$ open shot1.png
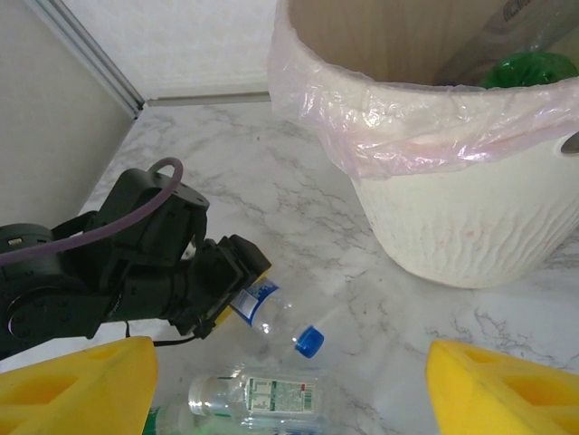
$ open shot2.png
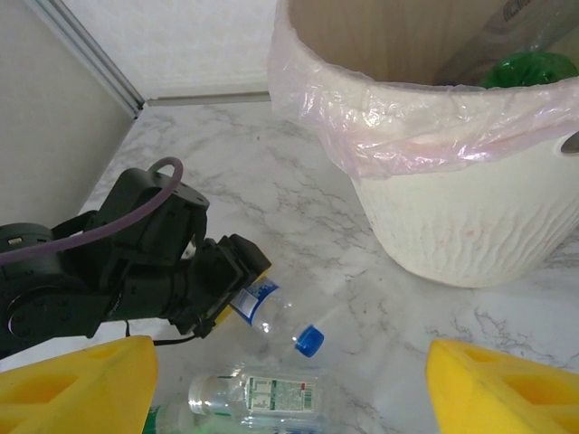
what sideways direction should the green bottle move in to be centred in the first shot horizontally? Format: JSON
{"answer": "left"}
